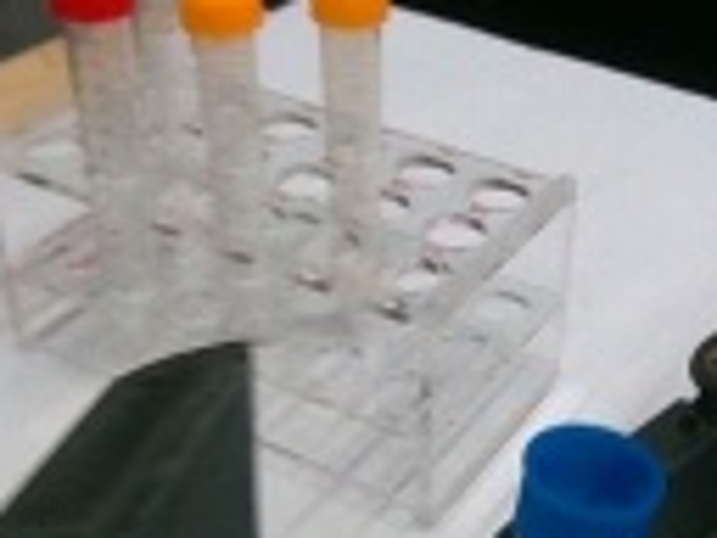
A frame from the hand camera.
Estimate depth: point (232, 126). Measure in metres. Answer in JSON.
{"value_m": 0.350}
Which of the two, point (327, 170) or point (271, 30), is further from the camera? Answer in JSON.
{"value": "point (271, 30)"}
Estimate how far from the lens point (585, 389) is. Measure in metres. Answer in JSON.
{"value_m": 0.380}
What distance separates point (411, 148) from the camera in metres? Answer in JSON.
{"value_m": 0.367}
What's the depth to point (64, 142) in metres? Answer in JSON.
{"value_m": 0.375}
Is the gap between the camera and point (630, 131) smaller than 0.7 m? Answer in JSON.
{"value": true}
